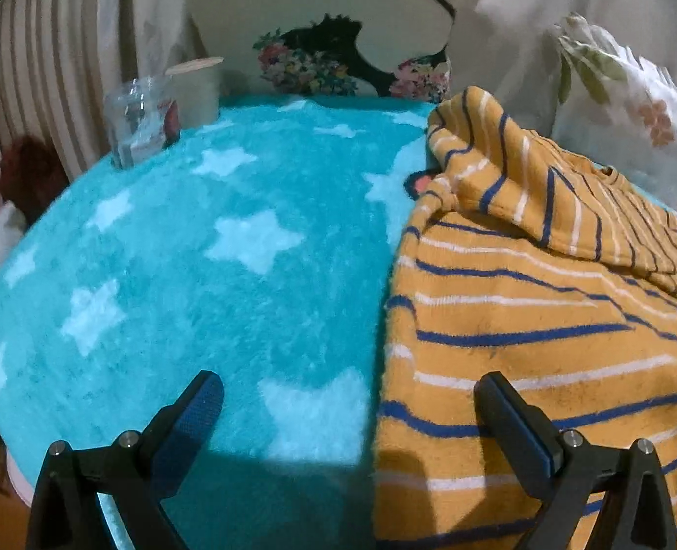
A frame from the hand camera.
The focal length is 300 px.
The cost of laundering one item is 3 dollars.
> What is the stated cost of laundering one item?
3 dollars
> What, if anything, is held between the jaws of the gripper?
Nothing
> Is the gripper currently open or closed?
The gripper is open.
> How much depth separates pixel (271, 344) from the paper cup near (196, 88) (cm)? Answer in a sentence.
My estimate is 15.3 cm.
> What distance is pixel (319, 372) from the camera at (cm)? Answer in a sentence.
Pixel (319, 372) sits about 12.0 cm away.
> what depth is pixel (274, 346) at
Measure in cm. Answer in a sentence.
I'd say 12.8 cm.
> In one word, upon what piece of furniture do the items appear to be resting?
Bed
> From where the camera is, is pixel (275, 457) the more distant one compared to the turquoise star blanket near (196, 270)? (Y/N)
N
